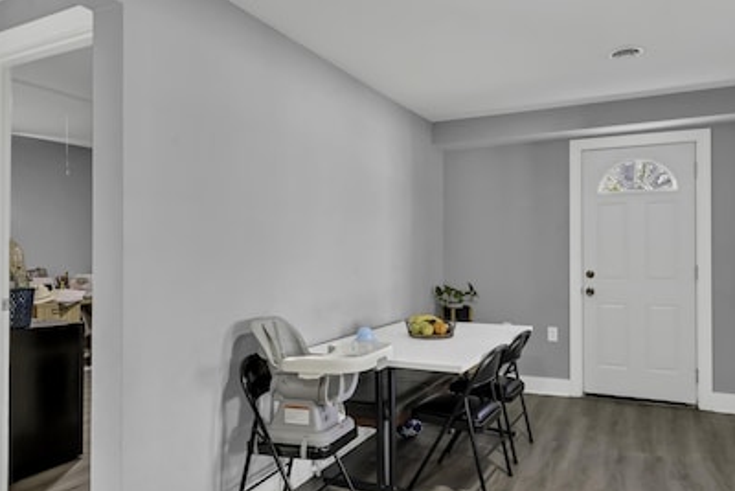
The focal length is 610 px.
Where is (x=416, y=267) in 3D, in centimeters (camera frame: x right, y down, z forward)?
(38, 18, 496)

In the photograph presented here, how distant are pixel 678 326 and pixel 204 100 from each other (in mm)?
4021

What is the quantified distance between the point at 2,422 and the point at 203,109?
1.74 meters

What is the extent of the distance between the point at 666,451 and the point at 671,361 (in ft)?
4.15

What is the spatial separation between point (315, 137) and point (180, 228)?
1266 mm

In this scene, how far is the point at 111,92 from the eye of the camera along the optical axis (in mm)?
2166

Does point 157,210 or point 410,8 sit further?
point 410,8

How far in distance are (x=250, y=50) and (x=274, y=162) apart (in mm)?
547

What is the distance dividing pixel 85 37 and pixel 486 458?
300 cm

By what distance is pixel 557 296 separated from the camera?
520 cm

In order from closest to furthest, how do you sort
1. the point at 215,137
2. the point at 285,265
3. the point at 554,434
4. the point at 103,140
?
1. the point at 103,140
2. the point at 215,137
3. the point at 285,265
4. the point at 554,434

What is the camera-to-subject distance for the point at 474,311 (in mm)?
5479

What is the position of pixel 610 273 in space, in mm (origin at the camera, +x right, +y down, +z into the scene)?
(1954, 222, 5050)

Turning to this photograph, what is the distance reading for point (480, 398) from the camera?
330 cm

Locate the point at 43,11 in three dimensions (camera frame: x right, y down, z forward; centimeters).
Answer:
(-140, -101, 255)

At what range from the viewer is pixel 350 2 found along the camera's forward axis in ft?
9.23

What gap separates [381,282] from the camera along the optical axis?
169 inches

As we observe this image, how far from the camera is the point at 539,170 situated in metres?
5.29

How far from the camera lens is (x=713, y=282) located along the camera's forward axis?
4.71 meters

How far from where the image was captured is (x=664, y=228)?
4.89 metres

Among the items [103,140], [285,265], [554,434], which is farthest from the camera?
[554,434]

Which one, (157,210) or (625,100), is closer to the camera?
(157,210)

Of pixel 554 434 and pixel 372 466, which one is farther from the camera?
pixel 554 434
